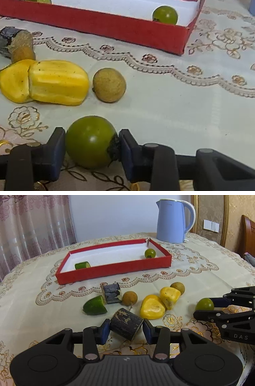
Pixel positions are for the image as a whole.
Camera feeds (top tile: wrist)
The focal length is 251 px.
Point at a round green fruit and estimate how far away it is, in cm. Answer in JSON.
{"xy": [91, 141], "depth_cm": 12.6}
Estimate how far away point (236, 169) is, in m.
0.070
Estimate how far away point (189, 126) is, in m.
0.185
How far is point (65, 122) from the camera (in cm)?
19.1
